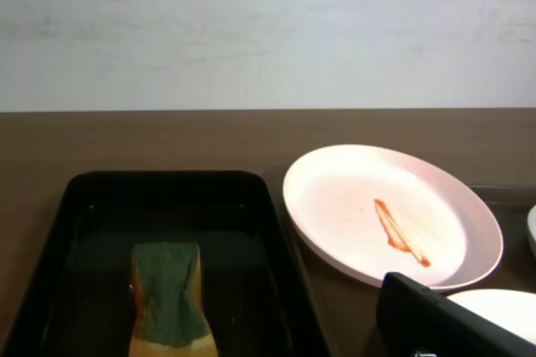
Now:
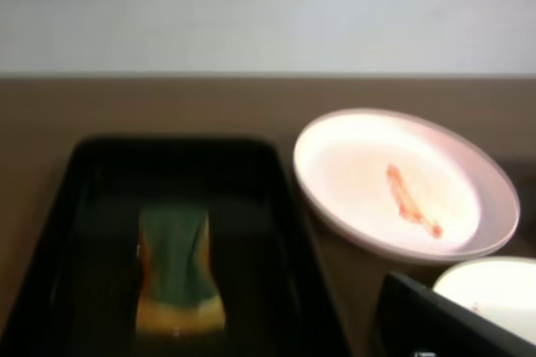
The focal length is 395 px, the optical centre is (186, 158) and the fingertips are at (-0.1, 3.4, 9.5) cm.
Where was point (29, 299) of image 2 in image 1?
[21, 339]
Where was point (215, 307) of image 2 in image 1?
[207, 345]
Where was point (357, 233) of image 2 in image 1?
[345, 263]
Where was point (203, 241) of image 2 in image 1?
[195, 276]
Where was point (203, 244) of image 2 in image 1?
[195, 279]
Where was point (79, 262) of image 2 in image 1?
[71, 301]
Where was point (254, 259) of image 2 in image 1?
[245, 293]
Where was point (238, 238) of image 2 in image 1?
[230, 272]
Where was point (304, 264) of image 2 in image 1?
[295, 296]
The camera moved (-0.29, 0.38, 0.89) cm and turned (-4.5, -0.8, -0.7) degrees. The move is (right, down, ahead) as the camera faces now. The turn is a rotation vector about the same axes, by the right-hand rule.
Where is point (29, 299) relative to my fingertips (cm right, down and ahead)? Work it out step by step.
Match in image 1: (21, 339)
Lens distortion: small
Corrected for the turn = (21, 339) rotated by (4.5, 0.8, 0.7) degrees = (31, 300)
Parallax in x = 31 − 29 = 2 px, too small to triangulate
Estimated depth ≈ 24.6 cm
Right of the camera ≈ -9.9 cm
Down from the camera ≈ 8.9 cm
Offset = (right, down, depth) − fingertips = (-9.9, 8.9, 24.6) − (-0.1, 3.4, 9.5) = (-9.8, 5.5, 15.1) cm
Is that point where the fingertips would close? no
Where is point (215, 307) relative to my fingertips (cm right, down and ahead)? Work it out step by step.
Match in image 1: (207, 345)
Lens distortion: small
Corrected for the turn = (207, 345) rotated by (4.5, 0.8, 0.7) degrees = (210, 309)
Parallax in x = 210 − 215 = -5 px, too small to triangulate
Estimated depth ≈ 25.0 cm
Right of the camera = (x − centre x) × depth ÷ focal length = (215 − 186) × 25.0 ÷ 395 = 1.8 cm
Down from the camera = (y − centre y) × depth ÷ focal length = (307 − 158) × 25.0 ÷ 395 = 9.4 cm
Offset = (right, down, depth) − fingertips = (1.8, 9.4, 25.0) − (-0.1, 3.4, 9.5) = (1.9, 6.0, 15.5) cm
Is that point where the fingertips would close? no
